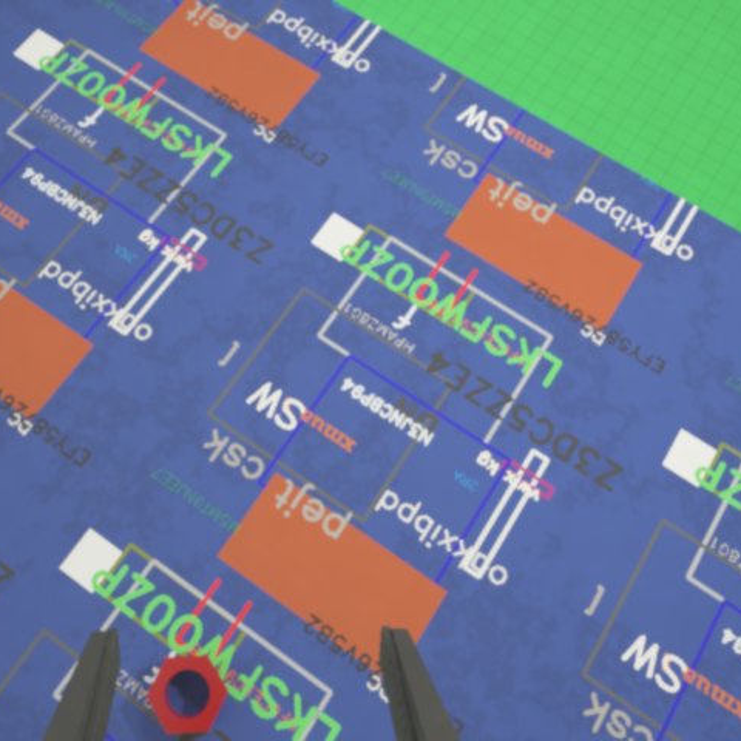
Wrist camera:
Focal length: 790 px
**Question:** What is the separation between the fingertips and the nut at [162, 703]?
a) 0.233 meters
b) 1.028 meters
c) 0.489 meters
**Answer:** a) 0.233 meters

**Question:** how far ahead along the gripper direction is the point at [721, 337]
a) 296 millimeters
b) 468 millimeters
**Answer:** a) 296 millimeters

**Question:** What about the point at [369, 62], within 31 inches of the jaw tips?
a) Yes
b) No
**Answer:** a) Yes

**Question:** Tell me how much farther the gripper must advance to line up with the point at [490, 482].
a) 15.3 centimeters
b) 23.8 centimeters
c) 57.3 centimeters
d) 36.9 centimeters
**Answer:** b) 23.8 centimeters

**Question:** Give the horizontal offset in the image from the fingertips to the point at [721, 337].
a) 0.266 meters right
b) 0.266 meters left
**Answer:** a) 0.266 meters right

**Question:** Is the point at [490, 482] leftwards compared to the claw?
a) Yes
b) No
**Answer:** b) No

